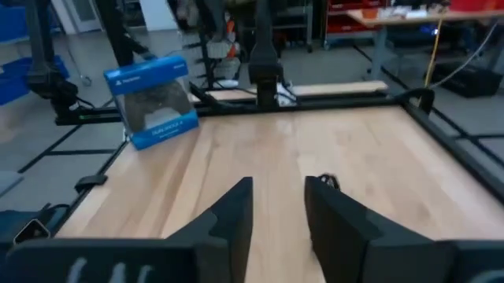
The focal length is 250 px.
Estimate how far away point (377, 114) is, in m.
0.652
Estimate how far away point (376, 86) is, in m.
0.775
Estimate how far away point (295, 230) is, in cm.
38.4
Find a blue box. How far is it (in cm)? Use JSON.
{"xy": [146, 83], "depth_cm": 54.9}
